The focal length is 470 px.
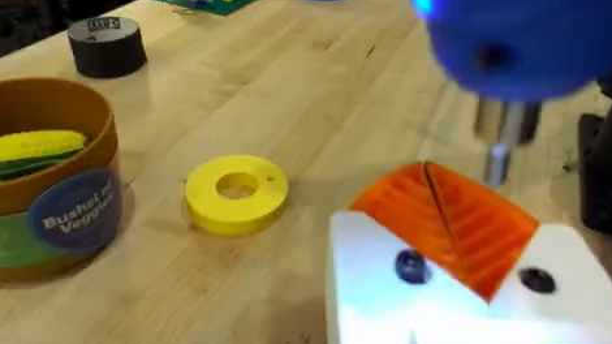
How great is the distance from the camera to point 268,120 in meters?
0.525

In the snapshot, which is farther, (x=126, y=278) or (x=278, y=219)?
(x=278, y=219)

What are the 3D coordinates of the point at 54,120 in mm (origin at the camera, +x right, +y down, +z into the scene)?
(-212, -43, 399)

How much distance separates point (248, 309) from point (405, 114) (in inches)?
12.32

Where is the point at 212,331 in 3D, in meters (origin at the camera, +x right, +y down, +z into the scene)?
(-0.062, 0.106, 0.321)

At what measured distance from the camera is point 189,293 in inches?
13.51

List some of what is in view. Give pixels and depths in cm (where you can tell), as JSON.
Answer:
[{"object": "bucket", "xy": [8, 180]}, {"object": "yellow-and-green vegetable", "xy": [13, 155], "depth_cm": 34.4}]

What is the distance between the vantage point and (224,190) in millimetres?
424

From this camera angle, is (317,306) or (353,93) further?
(353,93)

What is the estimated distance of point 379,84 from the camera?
60.6 cm

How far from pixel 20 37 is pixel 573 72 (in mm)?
3327

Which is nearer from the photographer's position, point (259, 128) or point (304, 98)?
point (259, 128)

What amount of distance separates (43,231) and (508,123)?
0.311 m

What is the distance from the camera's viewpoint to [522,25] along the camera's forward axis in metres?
0.065

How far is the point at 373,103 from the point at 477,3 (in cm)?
50.7

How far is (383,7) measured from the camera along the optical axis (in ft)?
2.736

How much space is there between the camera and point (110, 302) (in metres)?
0.335

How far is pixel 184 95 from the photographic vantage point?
0.561 m
